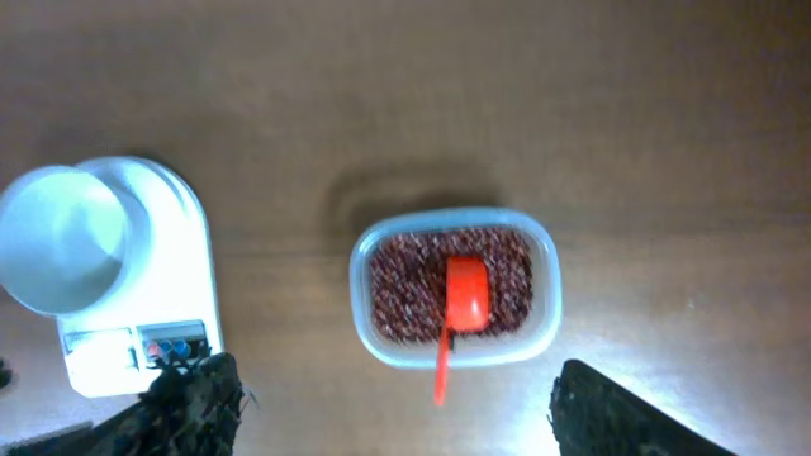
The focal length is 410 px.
**Looking at this image, would you say the scoop @ (x=465, y=312) sits more than 0.1m from the gripper's fingertips in a direct line? (yes/no)**
yes

**In this wrist camera shot, should the container @ (x=479, y=352) be moved to the right or to the left to line up with the gripper?**
left

